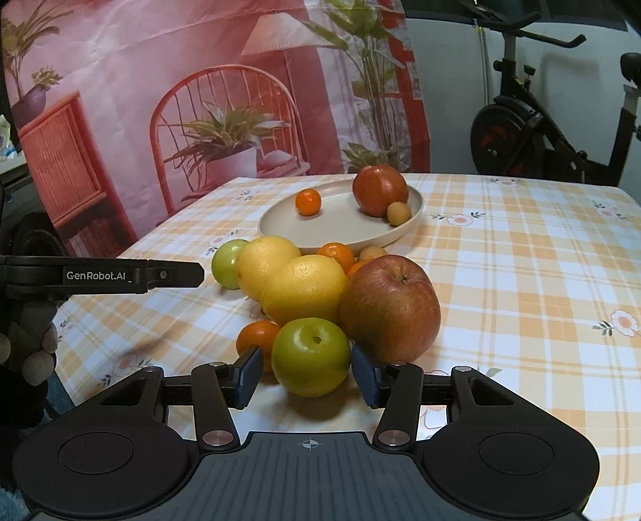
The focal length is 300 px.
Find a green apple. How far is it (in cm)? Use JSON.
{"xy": [310, 350], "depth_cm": 13.3}
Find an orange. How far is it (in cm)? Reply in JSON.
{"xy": [259, 333], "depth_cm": 19.1}
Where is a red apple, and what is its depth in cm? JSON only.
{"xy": [390, 308], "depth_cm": 15.3}
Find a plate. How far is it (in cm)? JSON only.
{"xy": [341, 221], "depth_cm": 35.8}
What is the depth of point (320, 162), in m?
0.857
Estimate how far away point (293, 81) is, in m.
0.698
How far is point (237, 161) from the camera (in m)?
0.742
